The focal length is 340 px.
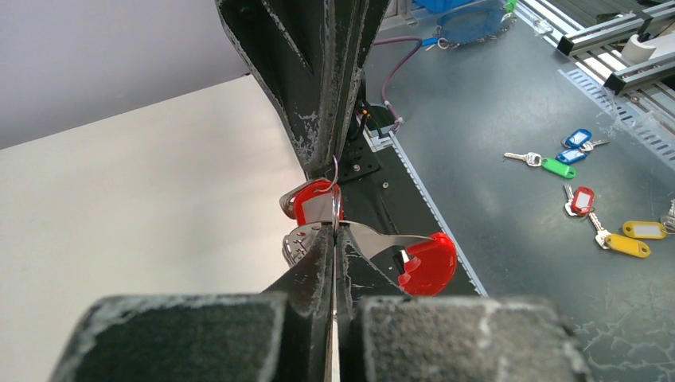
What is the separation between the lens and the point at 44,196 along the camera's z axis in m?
0.593

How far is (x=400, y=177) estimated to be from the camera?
525mm

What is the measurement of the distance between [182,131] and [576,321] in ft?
2.220

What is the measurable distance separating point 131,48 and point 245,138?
0.995 feet

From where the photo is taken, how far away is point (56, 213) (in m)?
0.569

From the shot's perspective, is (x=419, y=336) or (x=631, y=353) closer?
(x=419, y=336)

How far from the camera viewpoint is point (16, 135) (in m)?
0.719

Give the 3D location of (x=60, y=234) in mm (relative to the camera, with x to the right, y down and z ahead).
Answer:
(-448, 68, 545)

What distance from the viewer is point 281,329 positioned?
3.6 centimetres

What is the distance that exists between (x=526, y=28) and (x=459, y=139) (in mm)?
343

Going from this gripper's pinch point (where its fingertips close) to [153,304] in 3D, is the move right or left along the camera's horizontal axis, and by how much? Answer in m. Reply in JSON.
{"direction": "left", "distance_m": 0.017}

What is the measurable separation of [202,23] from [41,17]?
0.257m

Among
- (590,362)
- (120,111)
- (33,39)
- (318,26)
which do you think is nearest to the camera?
(318,26)

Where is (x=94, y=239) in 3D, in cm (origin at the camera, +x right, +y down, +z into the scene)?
(-38.4, 7.5, 53.2)

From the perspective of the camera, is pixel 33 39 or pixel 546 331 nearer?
pixel 546 331

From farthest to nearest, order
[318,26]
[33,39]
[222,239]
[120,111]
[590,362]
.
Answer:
1. [120,111]
2. [33,39]
3. [222,239]
4. [590,362]
5. [318,26]

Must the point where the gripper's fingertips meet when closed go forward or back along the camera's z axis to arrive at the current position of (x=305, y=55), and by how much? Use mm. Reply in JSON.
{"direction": "back", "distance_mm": 21}

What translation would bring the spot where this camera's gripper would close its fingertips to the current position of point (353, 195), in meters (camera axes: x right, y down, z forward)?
(0.023, -0.013, 0.370)

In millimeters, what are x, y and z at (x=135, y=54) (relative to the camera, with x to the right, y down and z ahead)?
(-406, -274, 675)

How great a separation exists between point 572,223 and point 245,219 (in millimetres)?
461

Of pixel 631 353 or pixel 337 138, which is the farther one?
pixel 631 353

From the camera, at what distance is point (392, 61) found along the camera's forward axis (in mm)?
684

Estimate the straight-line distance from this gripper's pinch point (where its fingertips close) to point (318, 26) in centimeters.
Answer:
8.2

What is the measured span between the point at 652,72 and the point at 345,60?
68.9 centimetres

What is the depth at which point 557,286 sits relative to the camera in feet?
1.354

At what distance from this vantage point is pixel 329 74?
0.400 feet

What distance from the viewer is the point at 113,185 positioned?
23.21 inches
